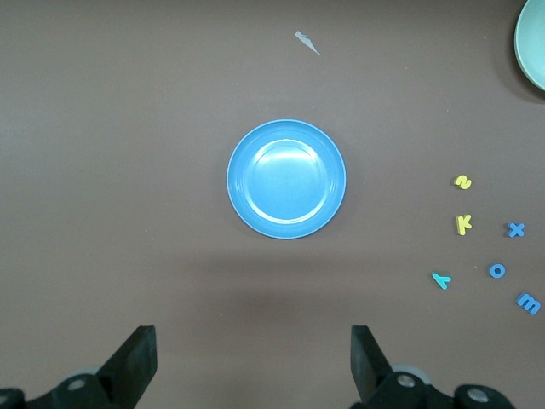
Prompt: Give the pixel coordinates of the blue plate.
Response: (287, 180)

